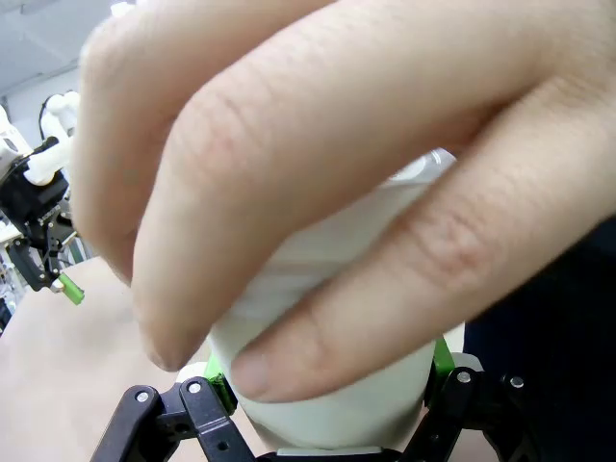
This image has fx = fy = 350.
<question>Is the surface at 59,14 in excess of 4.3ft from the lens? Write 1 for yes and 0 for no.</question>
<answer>1</answer>
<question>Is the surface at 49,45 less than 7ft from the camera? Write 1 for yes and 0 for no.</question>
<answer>0</answer>
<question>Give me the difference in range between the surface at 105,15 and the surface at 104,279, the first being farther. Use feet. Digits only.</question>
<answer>8.0</answer>
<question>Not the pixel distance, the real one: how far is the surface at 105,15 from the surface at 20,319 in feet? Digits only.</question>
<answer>13.7</answer>
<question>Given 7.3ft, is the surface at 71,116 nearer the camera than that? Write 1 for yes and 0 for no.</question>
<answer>1</answer>
